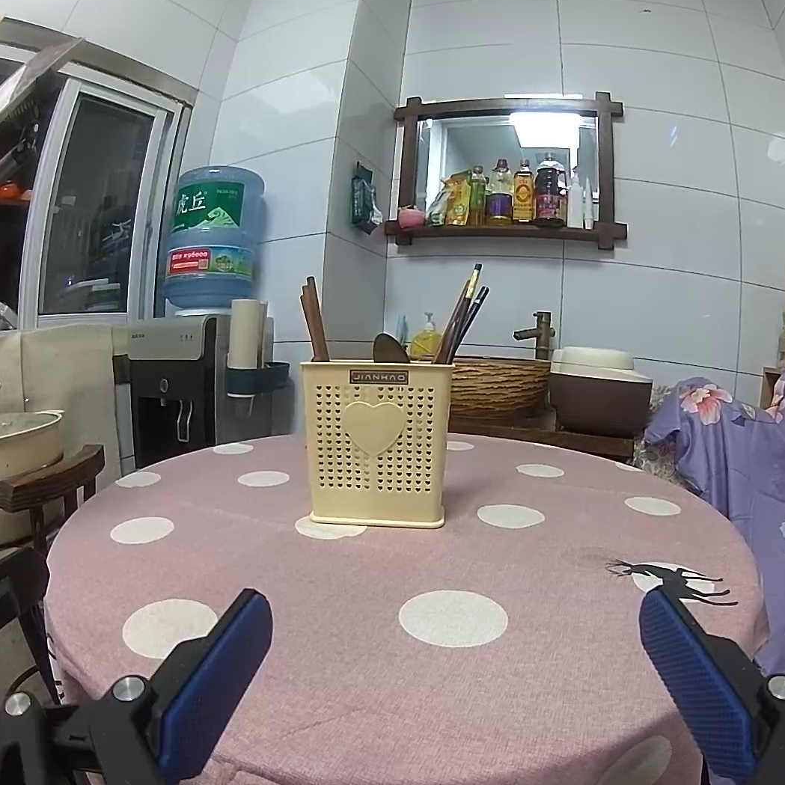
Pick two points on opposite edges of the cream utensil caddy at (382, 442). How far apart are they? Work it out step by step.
Actual size ≈ 13.1 cm
Edges: (306, 439), (445, 446)
Size in the image = √((445 - 306)² + (446 - 439)²) = 139 px
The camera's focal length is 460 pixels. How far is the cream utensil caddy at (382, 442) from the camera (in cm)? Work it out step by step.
Distance from the camera = focal length × actual size / size in the image = 460 × 13.1 / 139 = 43.4 cm
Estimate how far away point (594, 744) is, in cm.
18.1
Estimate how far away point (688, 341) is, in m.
1.284
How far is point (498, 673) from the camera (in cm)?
23.7
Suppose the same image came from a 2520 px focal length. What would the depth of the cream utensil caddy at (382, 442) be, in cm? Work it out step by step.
Distance from the camera = focal length × actual size / size in the image = 2520 × 13.1 / 139 = 237.5 cm
